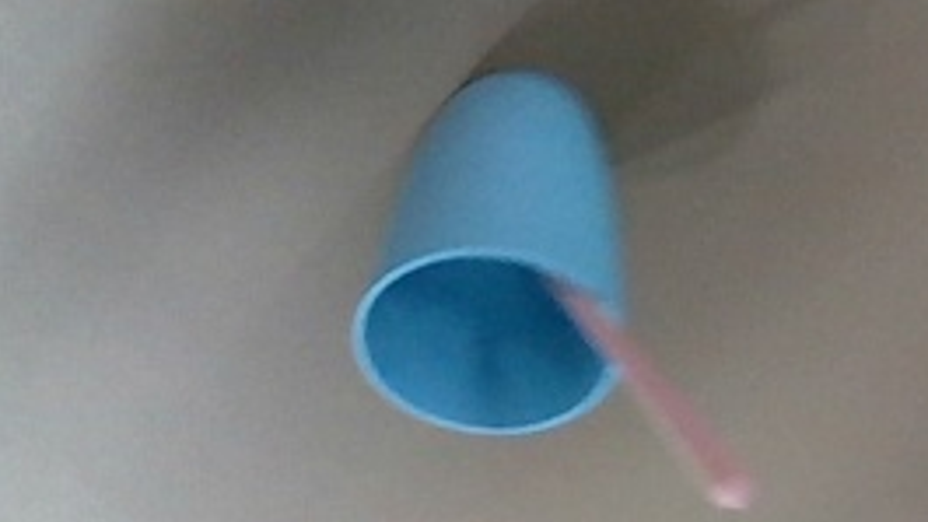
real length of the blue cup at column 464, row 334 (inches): 4.6
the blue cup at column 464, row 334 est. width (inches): 2.9
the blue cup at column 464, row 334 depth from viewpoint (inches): 17.3
